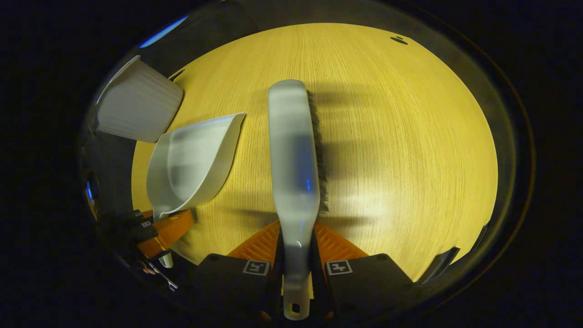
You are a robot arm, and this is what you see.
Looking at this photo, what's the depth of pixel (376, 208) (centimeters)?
Roughly 13.8cm from the viewpoint.
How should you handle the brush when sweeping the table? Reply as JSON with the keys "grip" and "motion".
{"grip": "hold the handle firmly", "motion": "sweep gently with the bristles against the table"}
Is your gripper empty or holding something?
Holding something.
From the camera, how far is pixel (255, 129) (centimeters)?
Its depth is about 18.3cm.
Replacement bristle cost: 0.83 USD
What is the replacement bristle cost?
The replacement bristle cost is 0.83 USD.
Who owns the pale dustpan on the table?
Can't tell from the photo.
